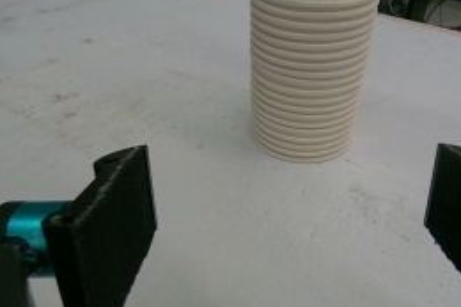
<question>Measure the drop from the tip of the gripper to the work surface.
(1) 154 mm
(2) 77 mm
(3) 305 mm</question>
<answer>2</answer>
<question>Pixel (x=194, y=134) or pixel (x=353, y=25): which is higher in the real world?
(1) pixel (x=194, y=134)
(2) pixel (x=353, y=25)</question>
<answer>2</answer>
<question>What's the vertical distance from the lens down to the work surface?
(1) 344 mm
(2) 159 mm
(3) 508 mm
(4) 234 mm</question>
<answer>2</answer>
